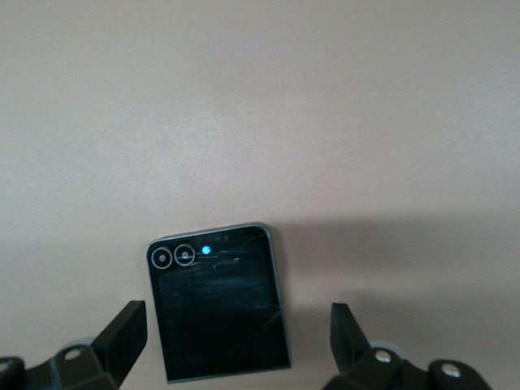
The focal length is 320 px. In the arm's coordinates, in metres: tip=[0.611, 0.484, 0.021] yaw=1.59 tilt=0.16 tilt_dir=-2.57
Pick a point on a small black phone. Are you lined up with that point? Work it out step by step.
Small black phone: pixel (218, 302)
Where the gripper would land: (244, 302)
Gap right in the image ≈ -0.014 m
Gap up in the image ≈ 0.000 m
Image right, in the arm's axes = (cos(yaw), sin(yaw)) = (cos(1.59), sin(1.59)) = (-0.019, 1.000)
Image up, in the arm's axes = (-sin(yaw), cos(yaw)) = (-1.000, -0.019)
Move = gap right · image right + gap up · image up = -0.014 · (-0.019, 1.000) + 0.000 · (-1.000, -0.019) = (0.000, -0.014) m
Goal = tip + move = (0.611, 0.484) + (0.000, -0.014) = (0.611, 0.470) m
Distance to move = √(0.000² + (-0.014)²) = 0.014 m
Lined up (within 0.02 m)? 0.014 < 0.02, so yes
